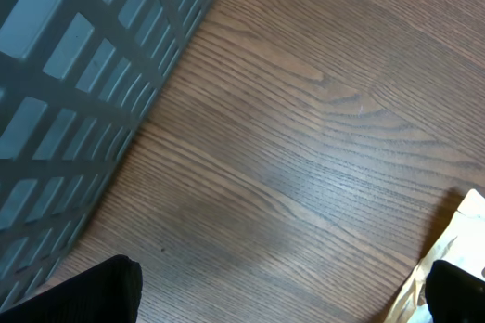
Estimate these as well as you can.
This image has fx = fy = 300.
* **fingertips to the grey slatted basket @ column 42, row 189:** 5.8 inches
